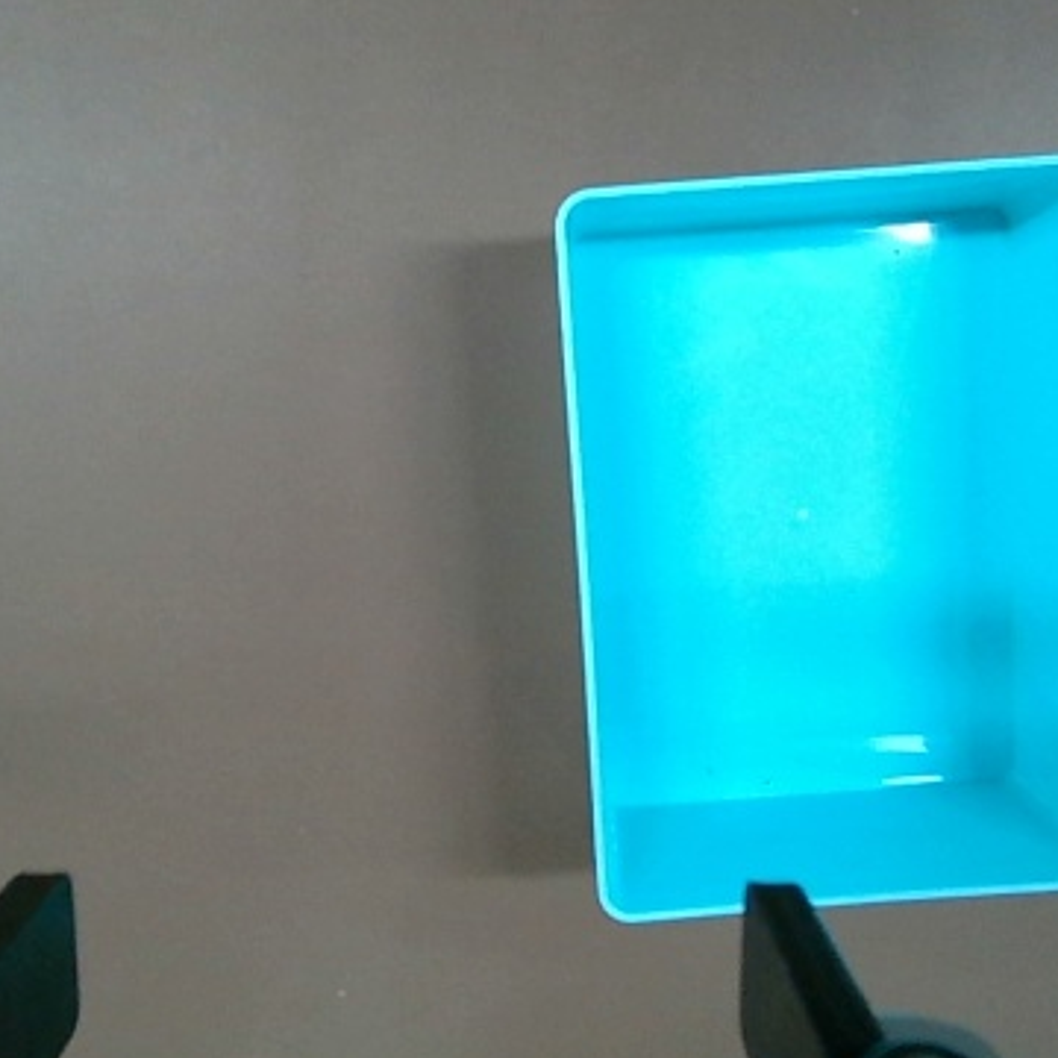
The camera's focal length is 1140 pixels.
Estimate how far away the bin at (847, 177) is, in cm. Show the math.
True size: about 31.9 cm
Opposite edges: (844, 171), (893, 902)
Apparent size = sqrt((893 - 844)^2 + (902 - 171)^2) = 733 px
Depth = focal length * true size / apparent size = 1140 * 31.9 / 733 = 49.6 cm
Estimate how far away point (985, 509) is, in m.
0.581
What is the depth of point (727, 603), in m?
0.590
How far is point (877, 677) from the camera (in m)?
0.594
